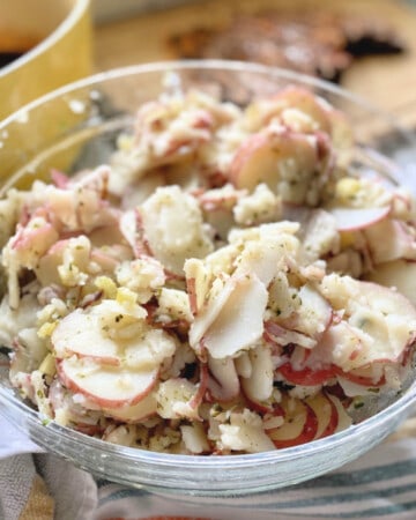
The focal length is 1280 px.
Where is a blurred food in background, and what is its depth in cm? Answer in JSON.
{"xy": [294, 42], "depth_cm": 108.3}
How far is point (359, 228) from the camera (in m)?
0.761
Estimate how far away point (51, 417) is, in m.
0.686
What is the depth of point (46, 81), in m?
0.853
